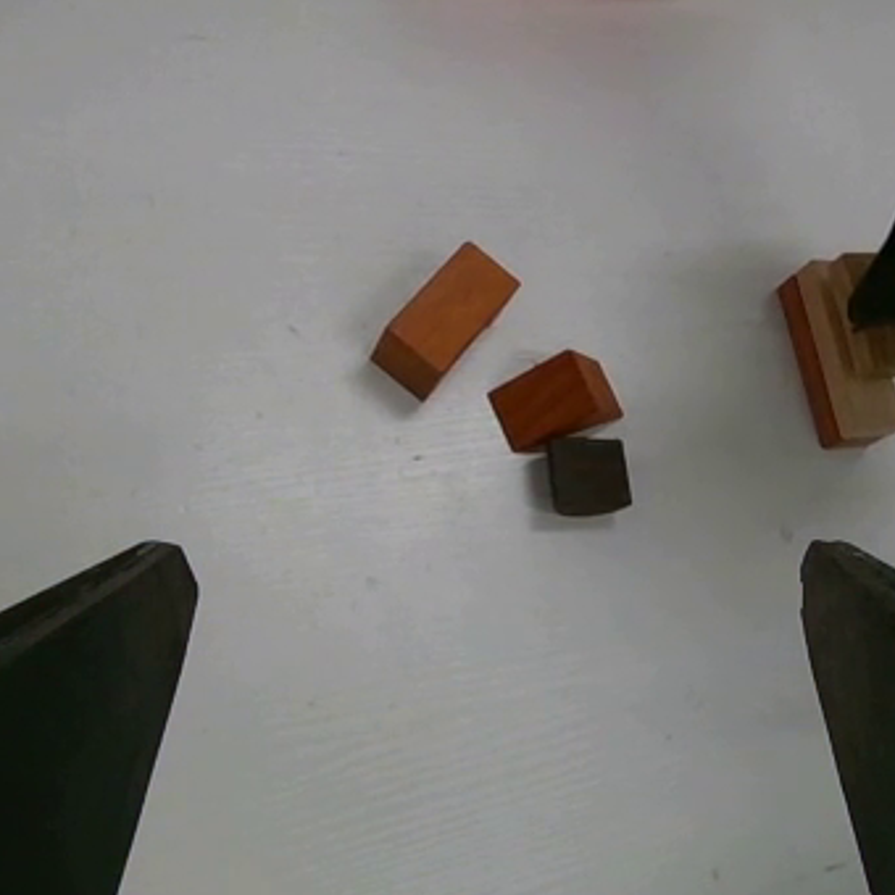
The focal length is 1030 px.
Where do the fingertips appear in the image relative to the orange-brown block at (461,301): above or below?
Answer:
In the image, the fingertips are below the orange-brown block at (461,301).
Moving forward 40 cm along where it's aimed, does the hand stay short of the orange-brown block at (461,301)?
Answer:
Nope.
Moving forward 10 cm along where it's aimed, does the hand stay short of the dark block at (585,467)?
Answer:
Yep.
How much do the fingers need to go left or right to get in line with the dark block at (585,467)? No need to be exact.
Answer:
About 1 in to the right, I think.
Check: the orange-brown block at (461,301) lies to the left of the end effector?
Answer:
Yep.
